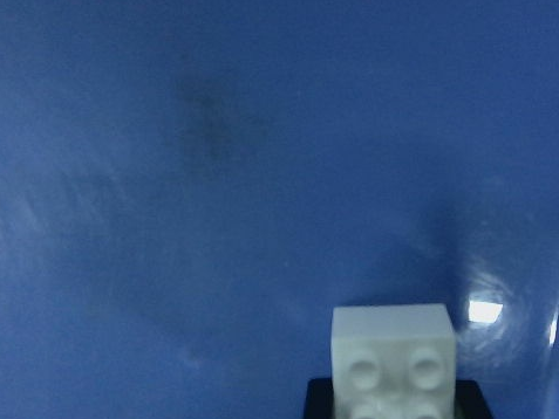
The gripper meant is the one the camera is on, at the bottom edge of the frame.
the block near x=393, y=351 z distance from camera: 13.9 centimeters.
the block near x=393, y=351 left/right from fingers: Left: 0.3 centimeters.
Up or down in image to aim the jaws at the block near x=393, y=351: Up.
